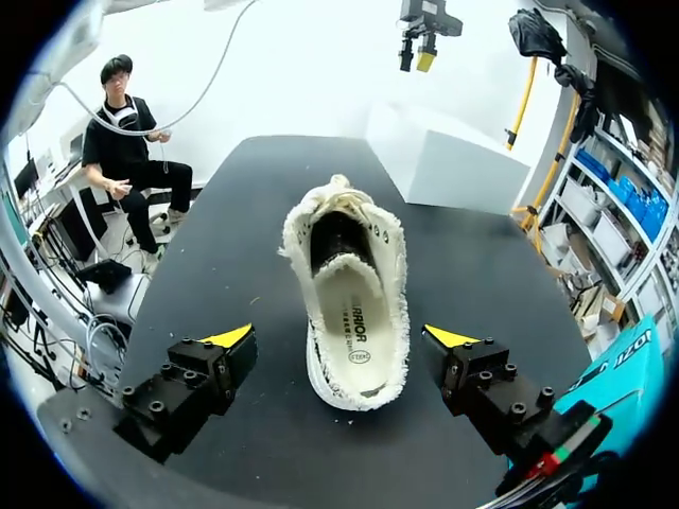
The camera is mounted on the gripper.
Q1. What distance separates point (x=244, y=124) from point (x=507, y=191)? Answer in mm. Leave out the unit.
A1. 1603

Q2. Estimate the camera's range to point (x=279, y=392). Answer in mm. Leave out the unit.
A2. 155

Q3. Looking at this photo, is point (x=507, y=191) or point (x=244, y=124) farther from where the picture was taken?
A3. point (x=244, y=124)

